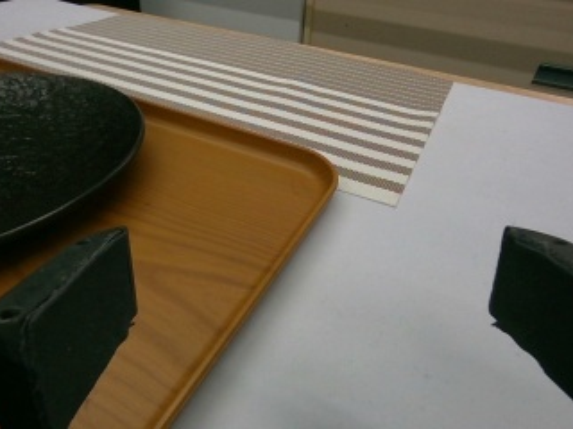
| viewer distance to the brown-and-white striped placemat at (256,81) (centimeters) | 36.8 |
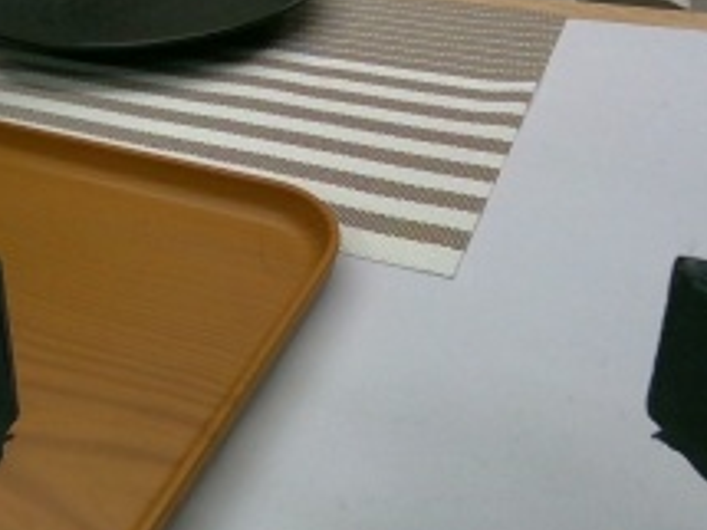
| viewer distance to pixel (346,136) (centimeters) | 30.1 |
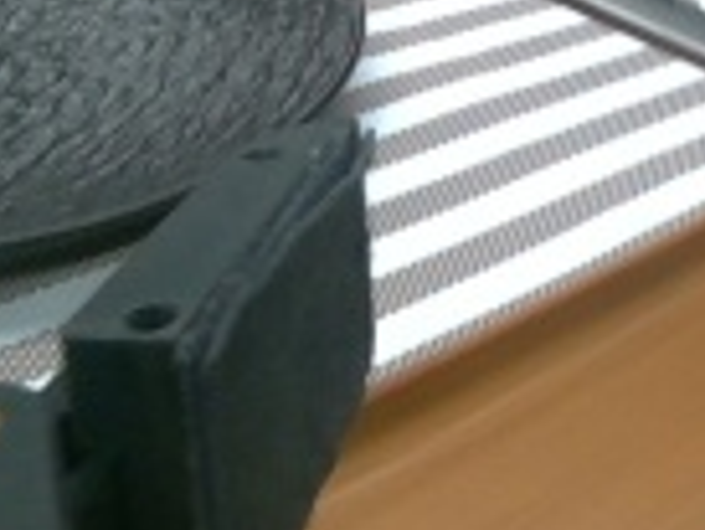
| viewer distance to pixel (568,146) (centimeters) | 30.5 |
